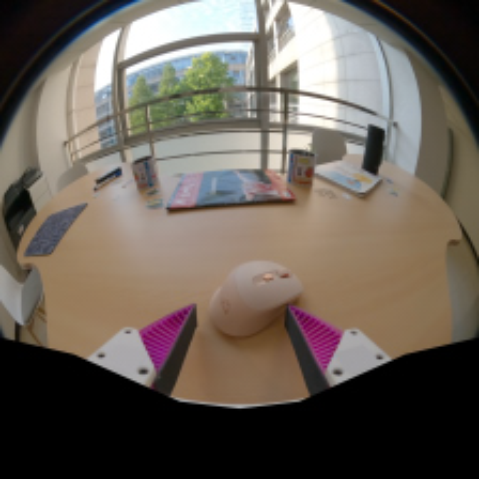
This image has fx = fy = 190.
Query: I'm curious how wide the white mouse is.
Result: I'd put it at 6.9 cm.
Query: What's the z-distance of the white mouse from the camera?
Result: 17.9 cm, roughly.
